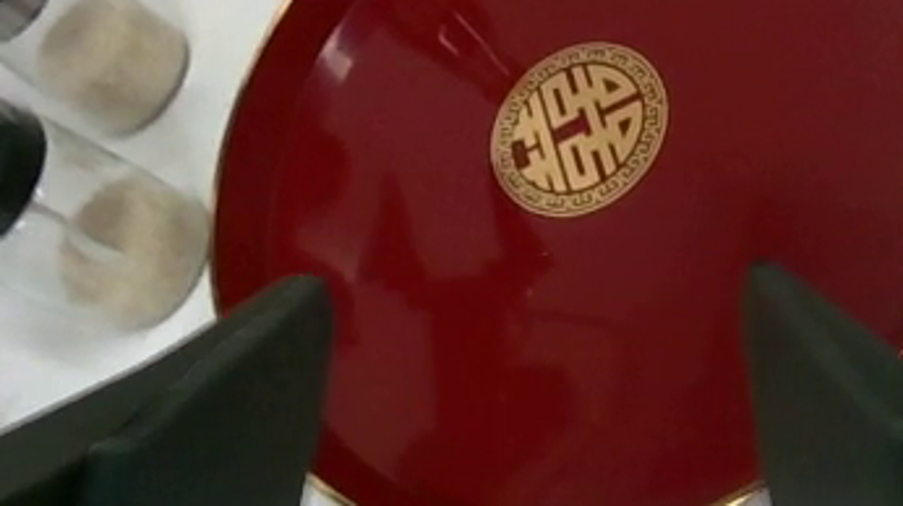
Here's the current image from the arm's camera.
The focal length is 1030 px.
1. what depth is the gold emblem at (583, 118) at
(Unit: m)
I'd say 0.378 m.
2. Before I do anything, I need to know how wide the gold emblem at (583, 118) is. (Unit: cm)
6.9 cm, roughly.
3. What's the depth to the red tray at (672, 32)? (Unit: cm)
Looks like 37.8 cm.
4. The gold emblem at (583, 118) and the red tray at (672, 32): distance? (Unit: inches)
I get 1.8 in.
